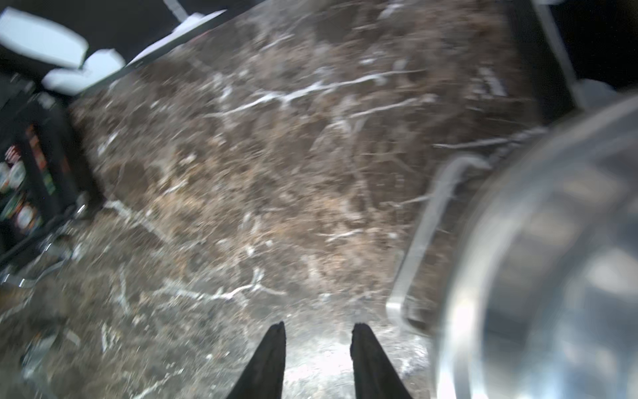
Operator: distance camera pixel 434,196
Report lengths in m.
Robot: 0.28 meters
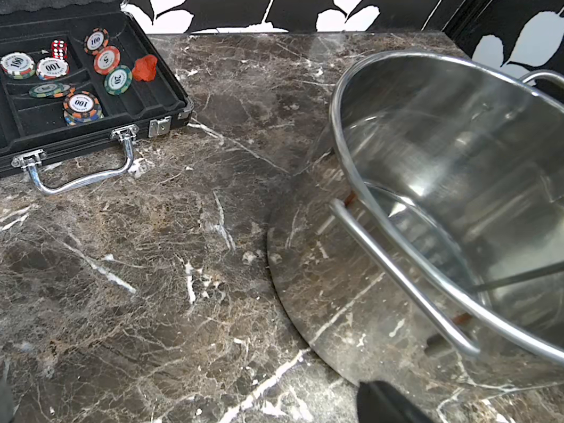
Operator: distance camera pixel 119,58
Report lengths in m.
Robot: 0.42 meters
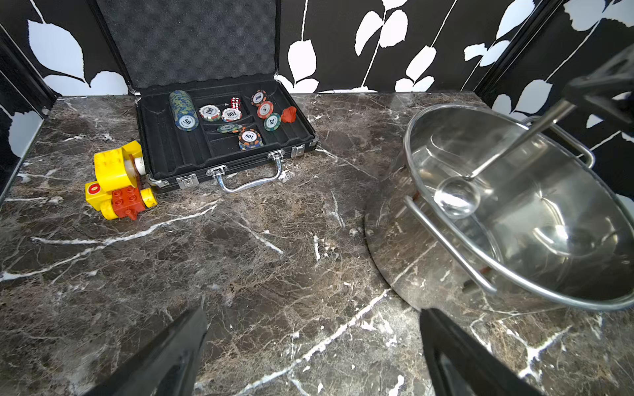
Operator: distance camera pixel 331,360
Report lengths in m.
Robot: 0.27 meters
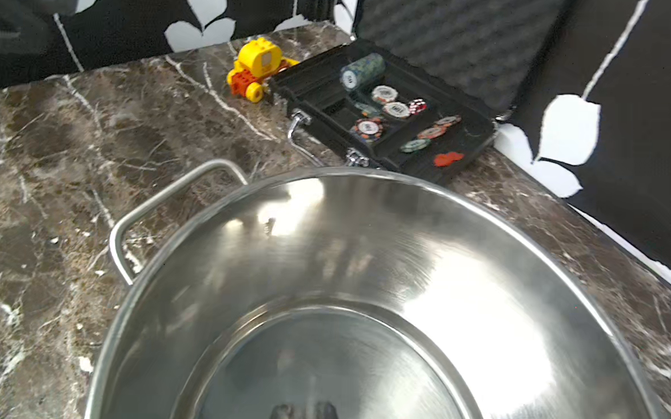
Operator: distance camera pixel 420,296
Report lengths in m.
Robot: 0.34 meters
